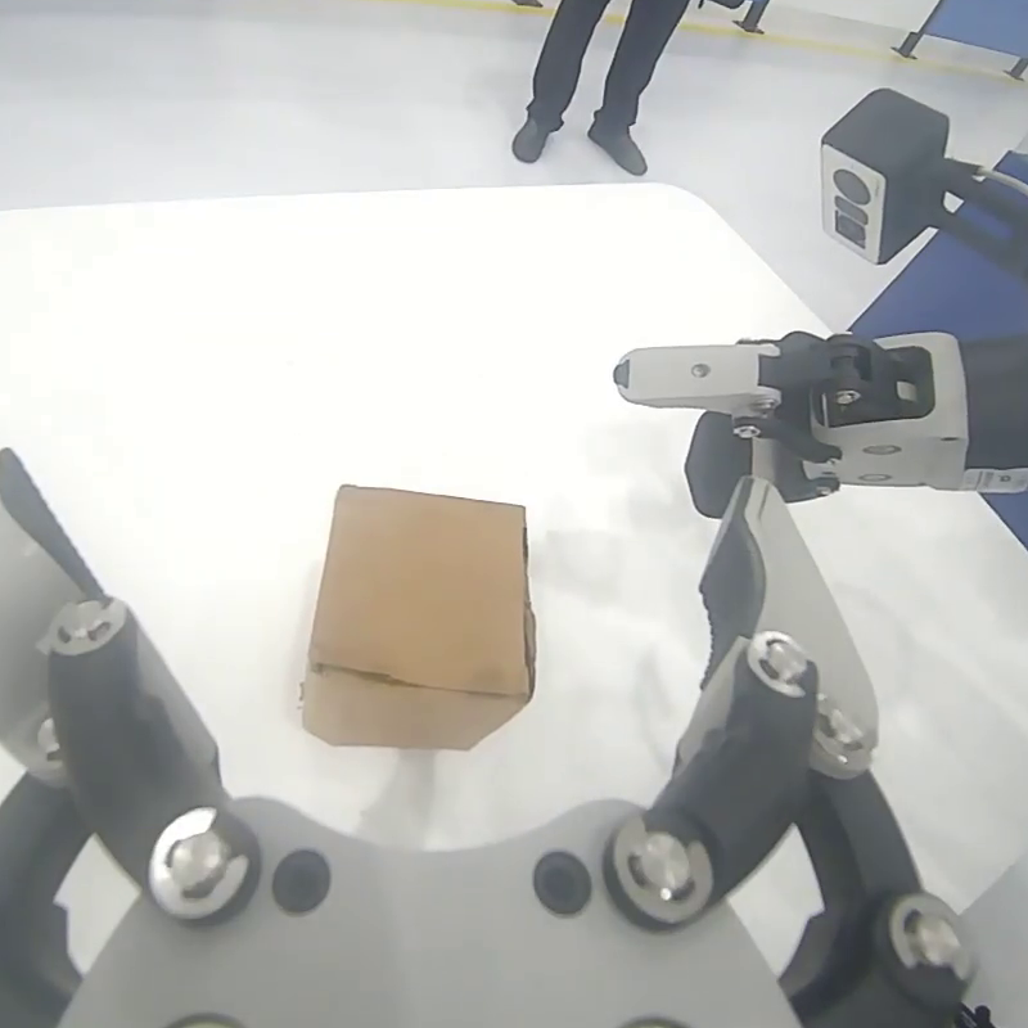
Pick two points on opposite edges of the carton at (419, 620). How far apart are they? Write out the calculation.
Real size ~ 8.2 cm
Edges: (314, 613), (533, 629)
Apparent size = sqrt((533 - 314)**2 + (629 - 613)**2) = 220 px
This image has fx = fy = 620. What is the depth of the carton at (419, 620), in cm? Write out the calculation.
Distance = focal length * real size / apparent size = 620 * 8.2 / 220 = 23.1 cm
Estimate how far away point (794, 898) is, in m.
0.271
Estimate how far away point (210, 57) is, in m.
2.114
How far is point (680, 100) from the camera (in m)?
2.545
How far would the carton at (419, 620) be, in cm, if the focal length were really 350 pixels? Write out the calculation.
Distance = focal length * real size / apparent size = 350 * 8.2 / 220 = 13.0 cm
